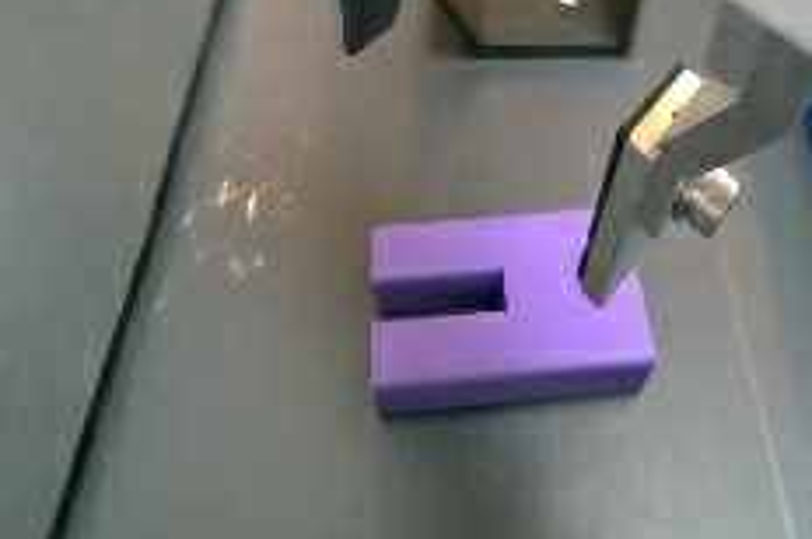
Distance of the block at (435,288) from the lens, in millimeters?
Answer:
214mm
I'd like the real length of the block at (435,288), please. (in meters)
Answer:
0.100m
